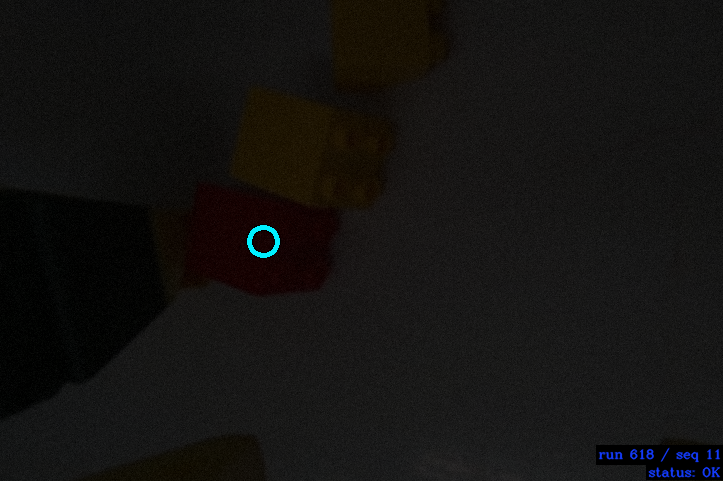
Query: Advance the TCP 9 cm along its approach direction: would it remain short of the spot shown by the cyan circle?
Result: Yes
